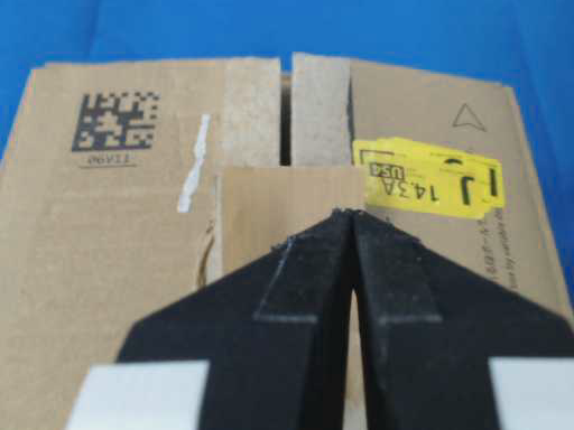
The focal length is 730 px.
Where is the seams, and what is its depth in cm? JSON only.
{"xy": [287, 111], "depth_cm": 29.5}
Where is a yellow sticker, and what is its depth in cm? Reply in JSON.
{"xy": [429, 181], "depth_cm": 28.7}
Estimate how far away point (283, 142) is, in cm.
29.4
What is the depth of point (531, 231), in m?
0.285
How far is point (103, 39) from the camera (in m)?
0.476
